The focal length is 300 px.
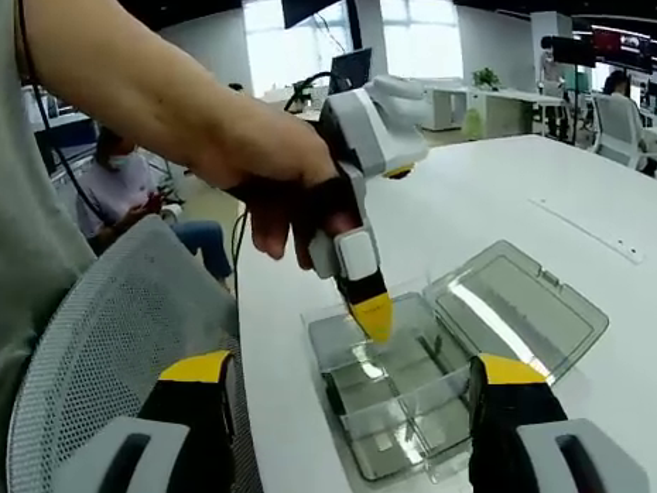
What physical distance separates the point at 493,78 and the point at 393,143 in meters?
4.430

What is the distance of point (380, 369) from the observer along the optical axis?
0.899 feet

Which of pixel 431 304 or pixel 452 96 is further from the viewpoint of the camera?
pixel 452 96

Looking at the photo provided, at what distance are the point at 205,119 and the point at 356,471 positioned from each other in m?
0.275

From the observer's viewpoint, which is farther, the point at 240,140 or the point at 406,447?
the point at 406,447

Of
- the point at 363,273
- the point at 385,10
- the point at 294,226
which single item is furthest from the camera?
the point at 385,10

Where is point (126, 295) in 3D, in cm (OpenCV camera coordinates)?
(-19.6, 5.1, 23.8)

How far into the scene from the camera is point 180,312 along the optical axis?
29.9cm

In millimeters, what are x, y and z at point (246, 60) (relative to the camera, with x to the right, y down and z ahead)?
(-1123, -2446, 3287)

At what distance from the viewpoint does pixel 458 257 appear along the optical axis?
1.331 ft

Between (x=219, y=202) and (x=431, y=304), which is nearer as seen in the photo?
(x=431, y=304)

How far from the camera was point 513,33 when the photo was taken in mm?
3565

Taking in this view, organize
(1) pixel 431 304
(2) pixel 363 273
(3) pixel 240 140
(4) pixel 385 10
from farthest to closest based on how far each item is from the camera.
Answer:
(4) pixel 385 10 → (1) pixel 431 304 → (2) pixel 363 273 → (3) pixel 240 140

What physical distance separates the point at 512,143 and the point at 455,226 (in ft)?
2.379

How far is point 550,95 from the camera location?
9.414ft

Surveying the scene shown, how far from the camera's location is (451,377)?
19.9cm

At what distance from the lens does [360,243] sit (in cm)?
18.5

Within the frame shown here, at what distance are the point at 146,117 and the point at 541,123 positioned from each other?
14.238ft

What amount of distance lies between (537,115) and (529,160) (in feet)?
11.498

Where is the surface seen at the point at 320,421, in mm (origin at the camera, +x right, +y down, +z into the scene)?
(-9, 158, 235)

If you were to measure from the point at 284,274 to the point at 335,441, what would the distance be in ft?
0.869

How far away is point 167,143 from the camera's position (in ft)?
0.543

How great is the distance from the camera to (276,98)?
254.0 centimetres
